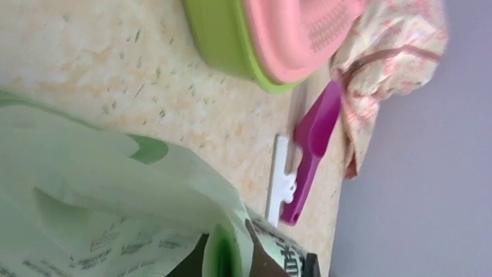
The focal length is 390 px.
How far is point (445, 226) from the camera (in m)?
0.80
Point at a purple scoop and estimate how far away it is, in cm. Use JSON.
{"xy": [312, 132], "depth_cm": 59.0}
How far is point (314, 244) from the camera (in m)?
0.76
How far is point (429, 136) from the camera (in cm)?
82.8
